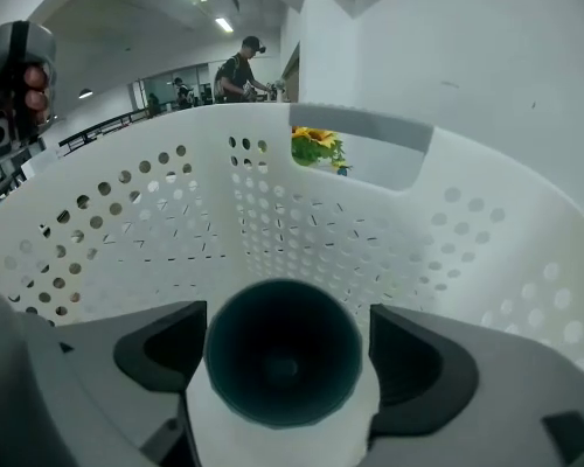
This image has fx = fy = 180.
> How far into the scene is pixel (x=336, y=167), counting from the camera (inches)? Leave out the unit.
14.5
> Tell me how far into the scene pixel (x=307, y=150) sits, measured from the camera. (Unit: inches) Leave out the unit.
13.1
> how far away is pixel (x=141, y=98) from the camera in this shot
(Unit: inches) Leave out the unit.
125.0
